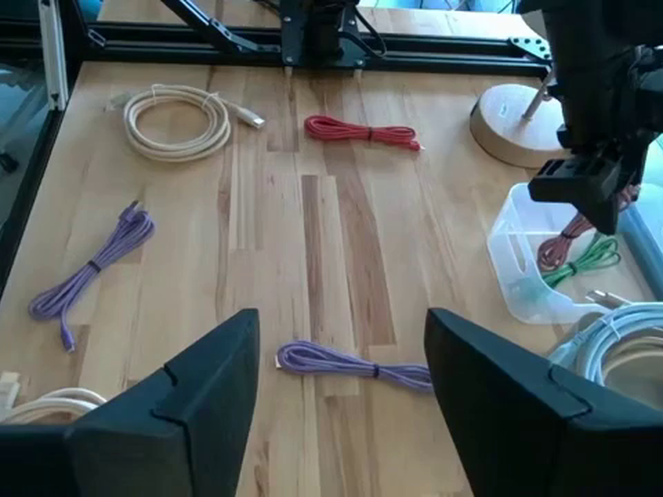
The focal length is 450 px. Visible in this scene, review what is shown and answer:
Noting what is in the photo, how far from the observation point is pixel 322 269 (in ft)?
1.65

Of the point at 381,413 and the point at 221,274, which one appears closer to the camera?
the point at 381,413

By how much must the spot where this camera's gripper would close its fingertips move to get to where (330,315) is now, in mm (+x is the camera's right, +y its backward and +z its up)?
(-6, -365, -52)

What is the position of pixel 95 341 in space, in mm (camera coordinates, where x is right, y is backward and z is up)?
(-232, -425, -92)

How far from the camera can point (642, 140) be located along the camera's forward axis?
37.8 centimetres

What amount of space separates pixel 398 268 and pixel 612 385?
238mm

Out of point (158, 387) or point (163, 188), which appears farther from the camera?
point (163, 188)

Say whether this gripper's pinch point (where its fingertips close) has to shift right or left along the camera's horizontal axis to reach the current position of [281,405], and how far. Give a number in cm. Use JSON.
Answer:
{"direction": "left", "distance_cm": 5.2}

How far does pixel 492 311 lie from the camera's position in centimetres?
50.2

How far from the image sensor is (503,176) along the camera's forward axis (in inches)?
24.38

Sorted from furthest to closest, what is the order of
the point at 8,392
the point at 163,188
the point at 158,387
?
the point at 163,188 > the point at 8,392 > the point at 158,387

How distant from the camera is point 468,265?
20.93 inches

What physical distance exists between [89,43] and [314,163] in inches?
14.94

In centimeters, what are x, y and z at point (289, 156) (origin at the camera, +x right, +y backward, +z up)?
(-5.6, -59.0, 12.1)

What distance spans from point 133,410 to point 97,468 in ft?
0.08

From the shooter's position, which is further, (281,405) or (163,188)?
(163,188)

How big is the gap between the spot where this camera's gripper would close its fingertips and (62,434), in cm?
8.0

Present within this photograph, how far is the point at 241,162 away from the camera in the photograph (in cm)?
57.5

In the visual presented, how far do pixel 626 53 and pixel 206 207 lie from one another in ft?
1.39

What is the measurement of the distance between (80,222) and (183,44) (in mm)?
340

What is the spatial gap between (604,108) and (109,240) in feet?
1.58

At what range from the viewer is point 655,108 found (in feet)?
1.14

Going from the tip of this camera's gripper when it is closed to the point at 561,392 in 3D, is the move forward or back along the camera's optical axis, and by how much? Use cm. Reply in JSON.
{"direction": "back", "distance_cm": 4.3}

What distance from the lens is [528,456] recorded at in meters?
0.07

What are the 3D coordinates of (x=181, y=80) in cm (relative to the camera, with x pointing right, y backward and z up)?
(-22.2, -64.7, 24.8)

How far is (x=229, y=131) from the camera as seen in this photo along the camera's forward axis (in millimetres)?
599

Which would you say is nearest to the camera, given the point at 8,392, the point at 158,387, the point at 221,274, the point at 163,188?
the point at 158,387
